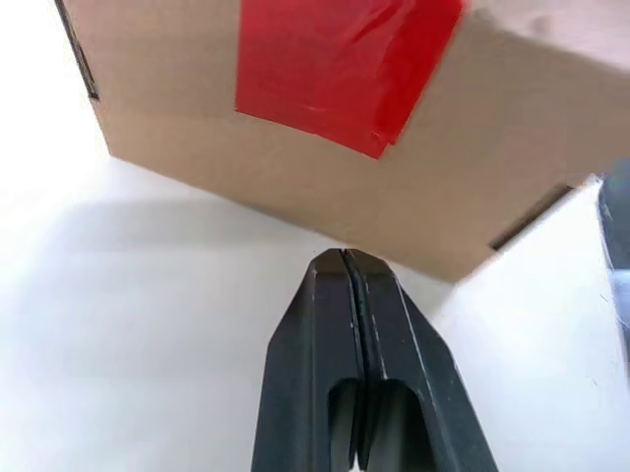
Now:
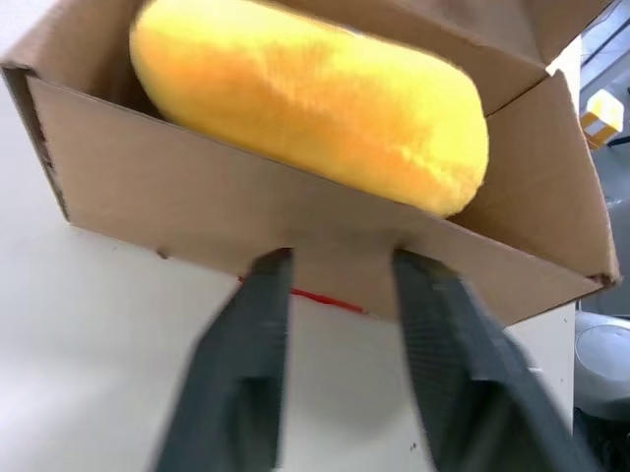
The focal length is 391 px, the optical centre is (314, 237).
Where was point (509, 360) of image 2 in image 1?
on the gripper
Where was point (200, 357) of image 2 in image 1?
on the gripper
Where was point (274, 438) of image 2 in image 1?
on the gripper
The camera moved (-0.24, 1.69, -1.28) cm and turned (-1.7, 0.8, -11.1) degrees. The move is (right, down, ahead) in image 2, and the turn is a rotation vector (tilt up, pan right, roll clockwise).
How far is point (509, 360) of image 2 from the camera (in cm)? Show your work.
Same point in image 1: it moves with the camera, so can't triangulate
Estimated depth ≈ 6.1 cm
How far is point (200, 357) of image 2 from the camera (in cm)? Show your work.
Same point in image 1: it moves with the camera, so can't triangulate
Estimated depth ≈ 6.3 cm
